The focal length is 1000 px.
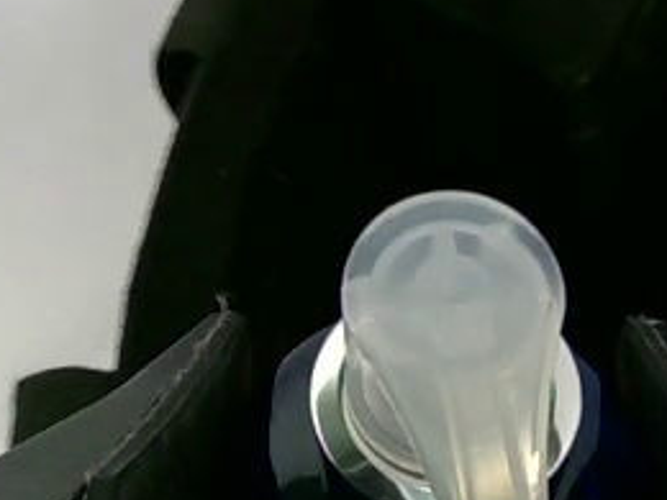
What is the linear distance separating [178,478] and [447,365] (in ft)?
0.108

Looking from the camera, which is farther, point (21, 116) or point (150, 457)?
point (21, 116)

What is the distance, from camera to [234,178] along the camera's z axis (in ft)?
0.730

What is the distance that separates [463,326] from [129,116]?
0.366 m

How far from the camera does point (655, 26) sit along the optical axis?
24.8cm

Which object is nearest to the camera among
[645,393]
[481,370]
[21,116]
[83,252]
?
[481,370]

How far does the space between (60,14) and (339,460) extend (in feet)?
1.066

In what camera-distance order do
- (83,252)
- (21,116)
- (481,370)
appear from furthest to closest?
1. (83,252)
2. (21,116)
3. (481,370)

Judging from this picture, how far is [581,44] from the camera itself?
9.82 inches

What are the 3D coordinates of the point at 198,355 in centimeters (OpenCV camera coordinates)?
(-1.6, 1.3, 12.8)

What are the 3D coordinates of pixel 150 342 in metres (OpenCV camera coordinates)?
(-0.035, 0.018, 0.200)

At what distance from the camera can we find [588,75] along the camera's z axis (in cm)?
25.3

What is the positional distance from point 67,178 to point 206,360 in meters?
0.334

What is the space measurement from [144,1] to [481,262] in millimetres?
341

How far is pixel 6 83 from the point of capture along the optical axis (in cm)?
39.8

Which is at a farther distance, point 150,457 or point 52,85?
point 52,85

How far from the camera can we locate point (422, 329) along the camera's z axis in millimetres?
95

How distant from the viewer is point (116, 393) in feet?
0.377

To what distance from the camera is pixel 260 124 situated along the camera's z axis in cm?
23.1

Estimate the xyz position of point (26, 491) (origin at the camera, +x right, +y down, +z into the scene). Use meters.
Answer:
(-0.025, 0.020, 0.088)

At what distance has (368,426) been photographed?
0.341 ft

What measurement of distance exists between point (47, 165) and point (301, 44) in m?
0.219
